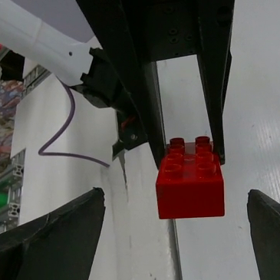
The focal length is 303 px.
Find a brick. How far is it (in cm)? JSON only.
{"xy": [191, 178], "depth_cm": 14.2}
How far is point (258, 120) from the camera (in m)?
0.445
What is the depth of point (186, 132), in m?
0.526
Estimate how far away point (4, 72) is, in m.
1.427
